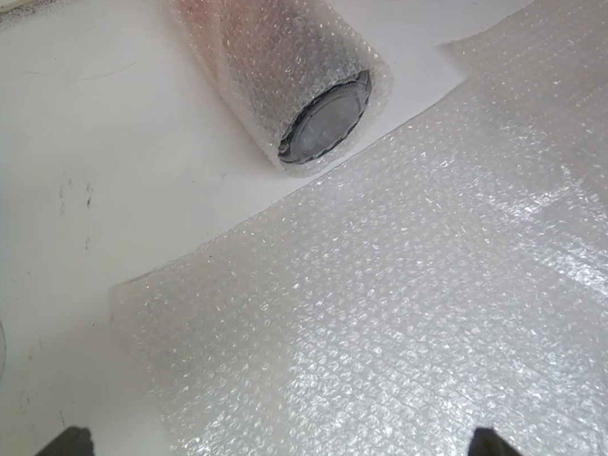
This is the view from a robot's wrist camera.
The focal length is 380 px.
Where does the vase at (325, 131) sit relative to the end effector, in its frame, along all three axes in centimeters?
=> right: 3.9; up: 1.4; forward: 25.9
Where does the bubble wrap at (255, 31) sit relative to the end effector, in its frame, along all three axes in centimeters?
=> left: 1.9; up: 8.6; forward: 27.0
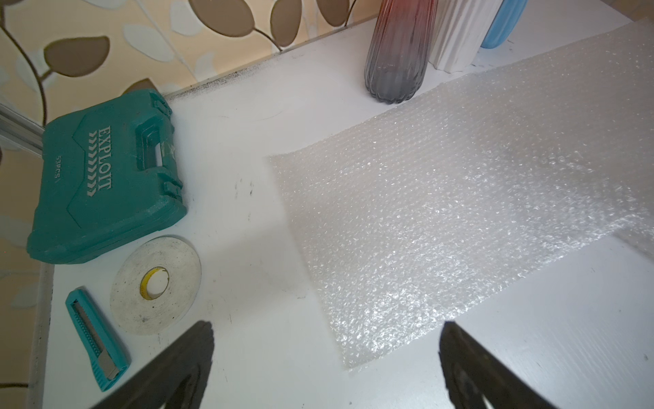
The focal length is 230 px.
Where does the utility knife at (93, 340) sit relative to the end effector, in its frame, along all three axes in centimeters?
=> left: 30.1; down: 19.5; forward: 12.6
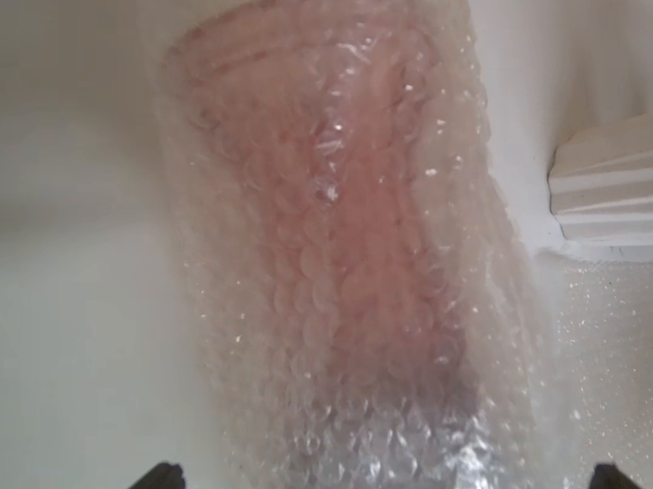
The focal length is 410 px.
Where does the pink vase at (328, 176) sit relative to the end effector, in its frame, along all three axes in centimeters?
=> left: 1.5; up: 5.7; forward: 4.2
